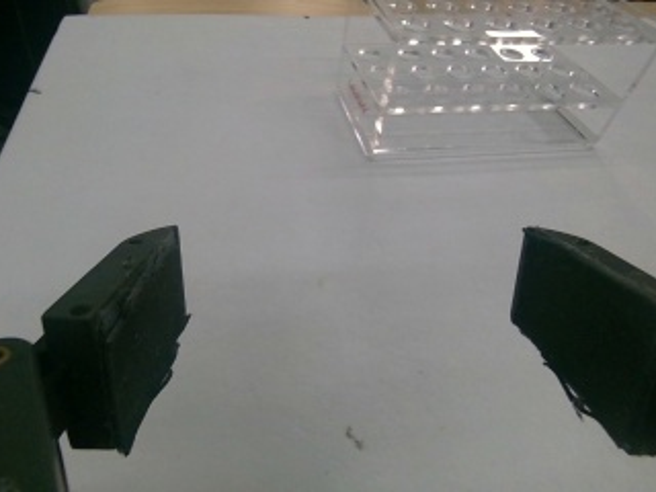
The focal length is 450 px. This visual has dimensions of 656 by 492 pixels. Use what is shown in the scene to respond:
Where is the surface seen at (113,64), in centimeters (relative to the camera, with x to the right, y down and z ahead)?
(-15.3, -13.0, 30.9)

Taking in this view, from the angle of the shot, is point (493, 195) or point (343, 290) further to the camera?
point (493, 195)

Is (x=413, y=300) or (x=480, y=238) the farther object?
(x=480, y=238)

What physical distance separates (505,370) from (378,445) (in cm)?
6.1

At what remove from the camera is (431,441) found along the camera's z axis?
0.153 metres

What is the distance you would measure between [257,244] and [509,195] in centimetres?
14.4

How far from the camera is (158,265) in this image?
0.080 metres

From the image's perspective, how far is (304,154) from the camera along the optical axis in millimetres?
258

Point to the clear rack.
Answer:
(493, 83)

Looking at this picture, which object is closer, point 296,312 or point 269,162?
point 296,312

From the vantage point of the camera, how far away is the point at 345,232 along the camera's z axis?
217mm

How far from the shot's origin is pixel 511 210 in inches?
9.60

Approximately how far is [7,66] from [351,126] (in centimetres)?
122.3

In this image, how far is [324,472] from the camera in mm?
142

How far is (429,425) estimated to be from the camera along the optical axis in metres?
0.157

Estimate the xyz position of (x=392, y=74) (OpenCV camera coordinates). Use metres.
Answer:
(0.031, -0.084, 0.219)

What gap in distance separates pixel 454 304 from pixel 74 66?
0.295m

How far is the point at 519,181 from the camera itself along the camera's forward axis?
26.2cm
